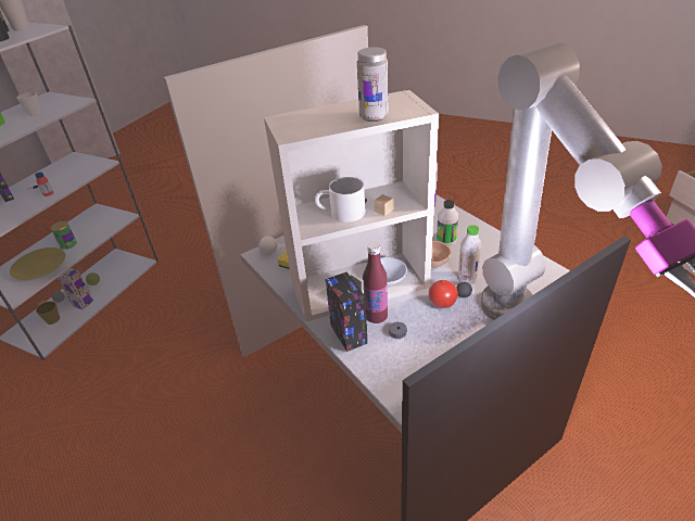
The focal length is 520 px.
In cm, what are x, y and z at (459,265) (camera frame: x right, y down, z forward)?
(30.8, 1.3, 141.3)

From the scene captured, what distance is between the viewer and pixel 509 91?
3.277 ft

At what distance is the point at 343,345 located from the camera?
1275 millimetres

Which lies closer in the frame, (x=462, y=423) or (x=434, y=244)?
(x=462, y=423)

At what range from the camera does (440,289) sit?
1324 mm

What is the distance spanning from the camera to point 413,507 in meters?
1.28

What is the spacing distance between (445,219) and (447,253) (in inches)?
3.91

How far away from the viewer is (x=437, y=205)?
1751mm

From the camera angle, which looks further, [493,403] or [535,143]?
[493,403]

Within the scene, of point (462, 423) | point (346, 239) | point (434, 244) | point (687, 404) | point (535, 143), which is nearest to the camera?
point (535, 143)

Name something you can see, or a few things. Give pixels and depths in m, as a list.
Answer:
- box [346, 310]: 1.184 m
- cube [383, 204]: 1.237 m
- bottle [469, 256]: 1.370 m

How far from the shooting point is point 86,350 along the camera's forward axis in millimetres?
2284

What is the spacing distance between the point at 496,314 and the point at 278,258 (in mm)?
640

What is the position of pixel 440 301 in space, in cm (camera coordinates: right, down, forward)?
(23.8, 10.4, 132.3)

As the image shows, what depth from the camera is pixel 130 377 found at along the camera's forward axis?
2.15m

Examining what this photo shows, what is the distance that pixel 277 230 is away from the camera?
1.96 metres

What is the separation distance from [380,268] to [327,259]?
256mm

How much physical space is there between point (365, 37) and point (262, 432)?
4.779 feet
